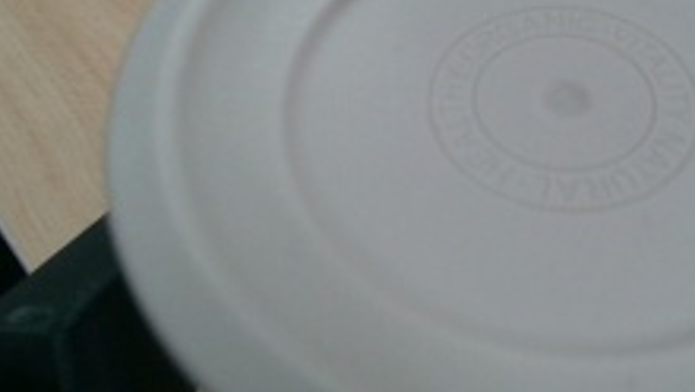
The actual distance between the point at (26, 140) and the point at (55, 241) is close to 34 mm.
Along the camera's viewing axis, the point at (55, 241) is 164 mm out.
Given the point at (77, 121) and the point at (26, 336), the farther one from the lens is the point at (77, 121).
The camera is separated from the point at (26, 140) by 183 mm.
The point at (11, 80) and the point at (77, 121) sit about 27 mm from each other.
